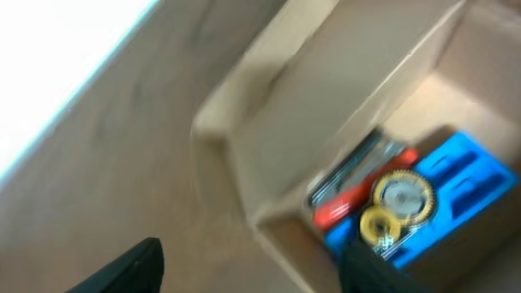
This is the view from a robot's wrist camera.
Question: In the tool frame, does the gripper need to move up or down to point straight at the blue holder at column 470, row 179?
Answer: down

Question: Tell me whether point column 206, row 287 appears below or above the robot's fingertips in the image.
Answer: below

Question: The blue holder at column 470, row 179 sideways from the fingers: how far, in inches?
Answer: right 6.7

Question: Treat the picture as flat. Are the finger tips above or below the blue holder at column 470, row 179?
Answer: below

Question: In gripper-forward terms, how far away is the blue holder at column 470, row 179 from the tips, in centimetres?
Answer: 11.1

